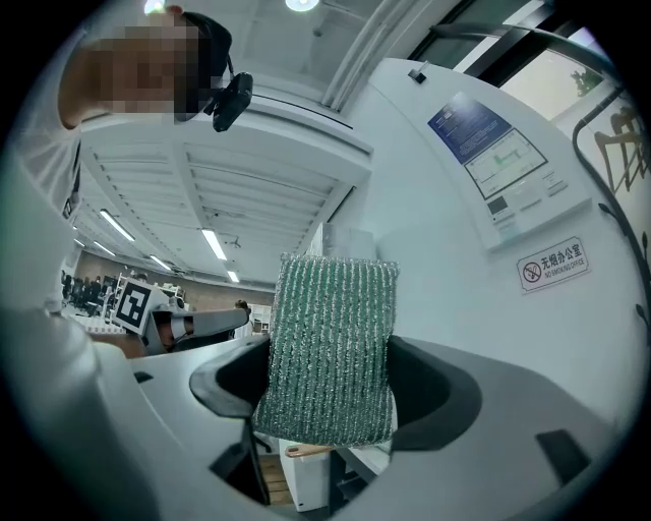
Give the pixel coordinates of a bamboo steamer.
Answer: No bamboo steamer visible
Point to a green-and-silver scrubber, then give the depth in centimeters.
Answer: (332, 346), 7.5 centimeters
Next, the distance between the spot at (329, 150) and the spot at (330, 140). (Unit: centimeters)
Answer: 17.6 centimeters
